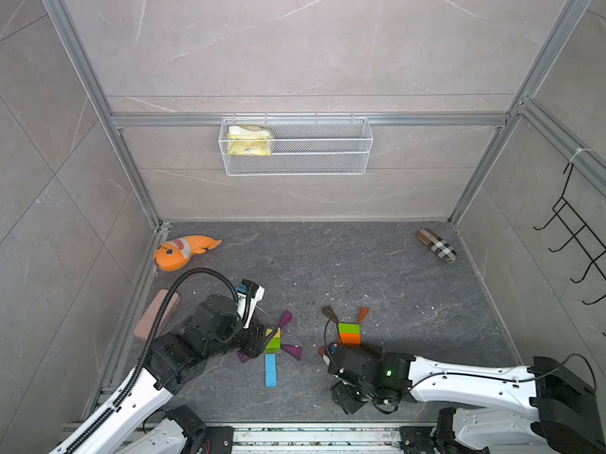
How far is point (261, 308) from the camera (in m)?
0.98
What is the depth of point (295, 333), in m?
0.94
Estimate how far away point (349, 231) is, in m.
1.20
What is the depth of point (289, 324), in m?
0.95
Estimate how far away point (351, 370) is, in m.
0.61
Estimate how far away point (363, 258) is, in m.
1.12
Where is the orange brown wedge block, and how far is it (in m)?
(364, 311), 0.952 m
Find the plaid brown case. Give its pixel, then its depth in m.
(439, 246), 1.106 m
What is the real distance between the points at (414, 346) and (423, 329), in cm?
6.6
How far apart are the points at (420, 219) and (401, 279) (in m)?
0.34
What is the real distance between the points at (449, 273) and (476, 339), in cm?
24.2
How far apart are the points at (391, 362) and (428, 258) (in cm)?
64.8
